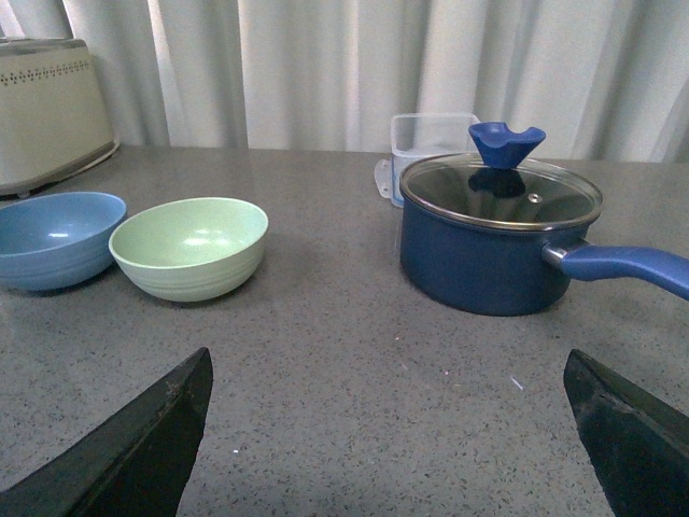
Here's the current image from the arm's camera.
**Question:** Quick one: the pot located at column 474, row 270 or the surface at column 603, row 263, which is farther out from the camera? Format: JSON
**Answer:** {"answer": "pot located at column 474, row 270"}

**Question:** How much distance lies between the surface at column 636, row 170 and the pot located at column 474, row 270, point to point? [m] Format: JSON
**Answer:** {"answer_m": 0.540}

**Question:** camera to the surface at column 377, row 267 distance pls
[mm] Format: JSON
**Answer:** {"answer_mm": 437}

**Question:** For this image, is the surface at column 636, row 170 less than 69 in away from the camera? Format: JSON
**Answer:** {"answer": true}

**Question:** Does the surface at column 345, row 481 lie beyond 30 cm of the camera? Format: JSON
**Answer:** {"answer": false}

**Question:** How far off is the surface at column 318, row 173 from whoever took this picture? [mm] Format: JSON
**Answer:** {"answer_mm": 684}

